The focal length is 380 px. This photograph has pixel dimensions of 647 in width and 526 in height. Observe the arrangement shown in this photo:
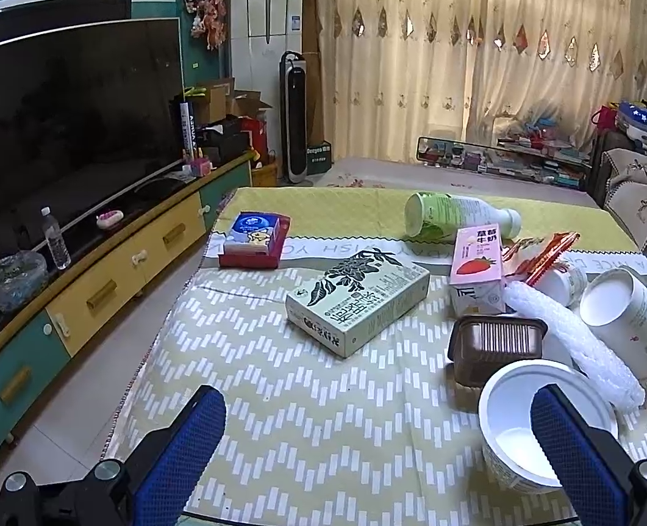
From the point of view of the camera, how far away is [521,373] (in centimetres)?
21.7

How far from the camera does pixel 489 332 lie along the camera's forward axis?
9.25 inches

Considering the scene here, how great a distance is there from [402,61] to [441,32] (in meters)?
0.395

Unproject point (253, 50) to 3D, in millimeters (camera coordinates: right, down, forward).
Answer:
(-532, -1487, 2311)

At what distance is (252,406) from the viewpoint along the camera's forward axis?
0.866ft

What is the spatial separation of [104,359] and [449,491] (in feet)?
4.891

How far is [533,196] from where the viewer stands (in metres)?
2.045

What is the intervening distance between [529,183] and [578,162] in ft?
1.555

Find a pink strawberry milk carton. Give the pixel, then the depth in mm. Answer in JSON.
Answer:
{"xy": [477, 266], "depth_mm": 330}

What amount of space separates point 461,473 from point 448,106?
9.834ft

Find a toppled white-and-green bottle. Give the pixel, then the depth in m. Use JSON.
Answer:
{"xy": [458, 216], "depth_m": 0.420}

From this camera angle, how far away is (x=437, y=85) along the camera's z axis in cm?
263.6

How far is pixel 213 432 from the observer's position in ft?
0.334

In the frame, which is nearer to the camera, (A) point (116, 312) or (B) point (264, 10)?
(A) point (116, 312)

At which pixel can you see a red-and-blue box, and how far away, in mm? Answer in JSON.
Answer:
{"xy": [254, 239], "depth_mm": 420}

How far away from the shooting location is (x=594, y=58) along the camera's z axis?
1969 millimetres

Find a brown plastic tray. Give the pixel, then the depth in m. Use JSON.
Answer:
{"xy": [497, 340], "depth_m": 0.230}

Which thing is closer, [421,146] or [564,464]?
[564,464]

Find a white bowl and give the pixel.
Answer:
(522,434)

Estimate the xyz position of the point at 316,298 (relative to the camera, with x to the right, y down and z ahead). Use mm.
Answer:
(-6, 31, 323)

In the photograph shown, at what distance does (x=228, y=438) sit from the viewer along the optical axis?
0.239 metres

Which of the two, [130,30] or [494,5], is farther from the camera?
[494,5]

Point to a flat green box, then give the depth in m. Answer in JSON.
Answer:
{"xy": [357, 301], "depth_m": 0.314}
